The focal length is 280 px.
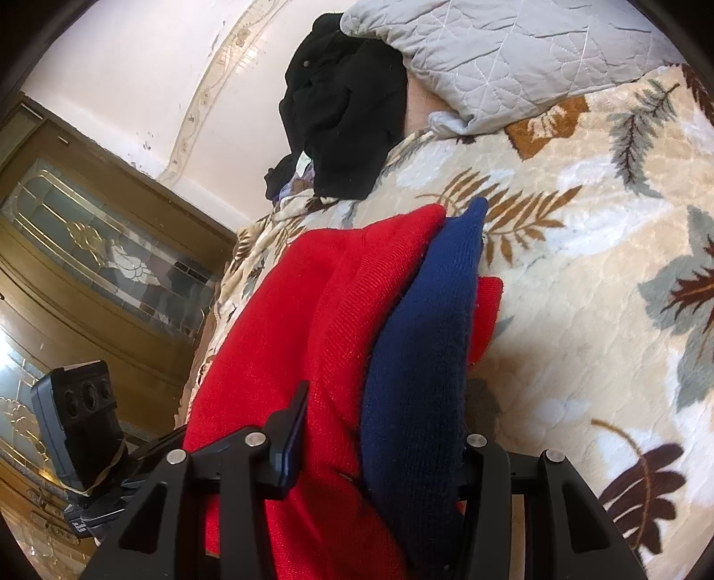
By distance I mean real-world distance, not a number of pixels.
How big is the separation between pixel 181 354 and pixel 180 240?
1.704 feet

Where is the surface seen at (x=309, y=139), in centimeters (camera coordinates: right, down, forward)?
(-10.7, -35.5, 46.9)

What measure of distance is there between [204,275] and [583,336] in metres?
1.323

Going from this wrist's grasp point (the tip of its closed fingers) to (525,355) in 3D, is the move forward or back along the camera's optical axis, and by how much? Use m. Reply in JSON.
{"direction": "forward", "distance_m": 0.023}

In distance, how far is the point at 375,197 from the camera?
39.4 cm

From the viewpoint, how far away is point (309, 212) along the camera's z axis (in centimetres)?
53.3

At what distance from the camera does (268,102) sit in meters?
0.668

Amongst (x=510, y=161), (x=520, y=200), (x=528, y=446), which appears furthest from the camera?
(x=510, y=161)

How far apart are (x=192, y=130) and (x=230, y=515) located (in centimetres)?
126.6

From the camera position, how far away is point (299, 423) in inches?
3.55

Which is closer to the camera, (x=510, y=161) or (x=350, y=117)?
(x=510, y=161)

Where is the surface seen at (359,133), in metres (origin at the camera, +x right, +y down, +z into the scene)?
(-0.004, -0.321, 0.409)

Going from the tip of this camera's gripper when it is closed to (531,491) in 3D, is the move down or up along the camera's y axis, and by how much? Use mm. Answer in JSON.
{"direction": "down", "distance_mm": 21}

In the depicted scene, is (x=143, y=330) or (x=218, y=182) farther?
(x=218, y=182)

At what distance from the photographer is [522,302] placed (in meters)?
0.169

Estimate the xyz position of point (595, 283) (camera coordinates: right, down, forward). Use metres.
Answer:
(0.154, -0.021, 0.132)

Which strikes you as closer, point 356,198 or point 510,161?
point 510,161

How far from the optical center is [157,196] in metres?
0.938

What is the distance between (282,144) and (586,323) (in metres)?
1.033

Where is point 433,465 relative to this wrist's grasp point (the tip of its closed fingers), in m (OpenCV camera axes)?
(0.021, 0.010, -0.056)

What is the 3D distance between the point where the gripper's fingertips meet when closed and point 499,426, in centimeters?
9.0

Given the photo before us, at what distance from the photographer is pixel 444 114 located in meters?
0.302

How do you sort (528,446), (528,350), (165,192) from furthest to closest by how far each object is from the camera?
(165,192)
(528,350)
(528,446)

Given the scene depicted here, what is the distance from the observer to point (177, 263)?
1.014m

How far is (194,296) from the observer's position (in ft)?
3.500

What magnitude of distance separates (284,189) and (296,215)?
0.725 ft

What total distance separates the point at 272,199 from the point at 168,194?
65.5 cm
